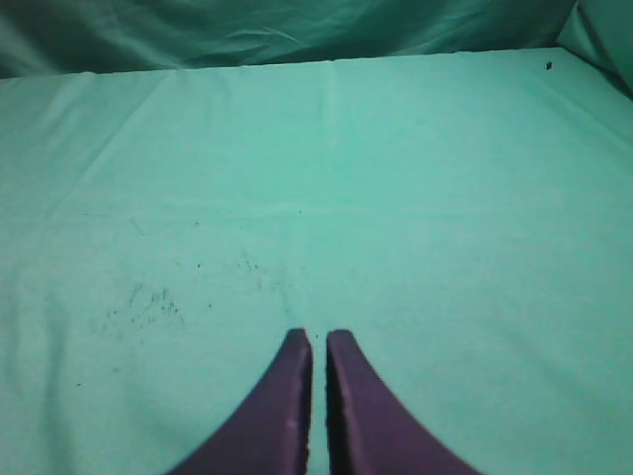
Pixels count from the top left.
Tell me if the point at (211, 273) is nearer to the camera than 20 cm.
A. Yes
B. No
B
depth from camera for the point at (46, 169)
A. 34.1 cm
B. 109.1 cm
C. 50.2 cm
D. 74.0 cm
C
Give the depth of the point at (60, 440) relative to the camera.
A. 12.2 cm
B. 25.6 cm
B
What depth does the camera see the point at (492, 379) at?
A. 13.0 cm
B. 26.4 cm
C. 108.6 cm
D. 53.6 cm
B
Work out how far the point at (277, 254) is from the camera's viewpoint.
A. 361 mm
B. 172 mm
A
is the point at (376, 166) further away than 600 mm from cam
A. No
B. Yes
A
